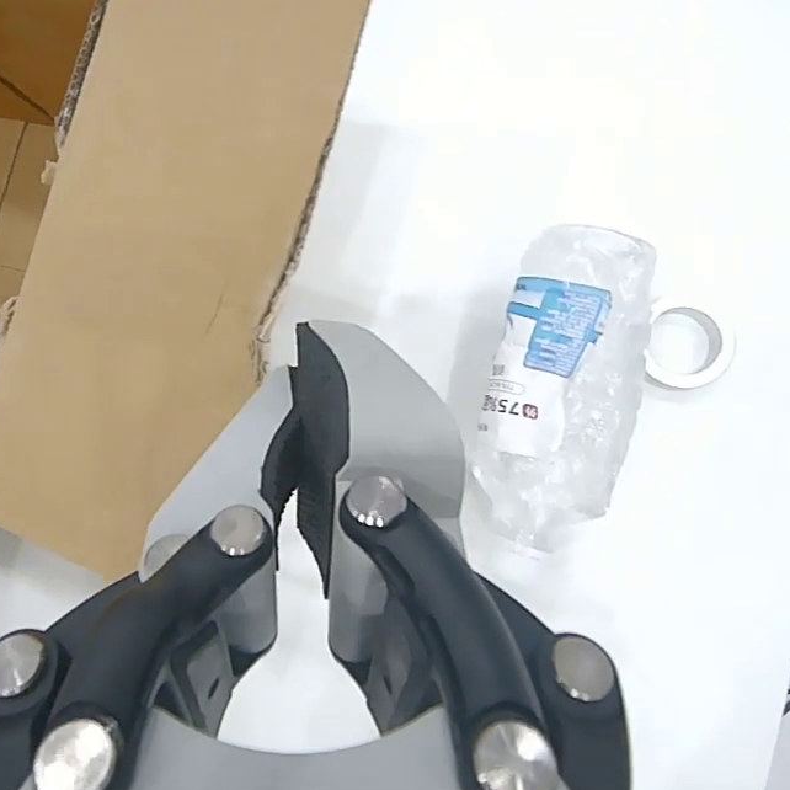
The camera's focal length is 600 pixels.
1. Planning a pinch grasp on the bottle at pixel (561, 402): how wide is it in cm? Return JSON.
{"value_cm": 7.3}
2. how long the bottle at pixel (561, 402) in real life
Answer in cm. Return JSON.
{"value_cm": 16.3}
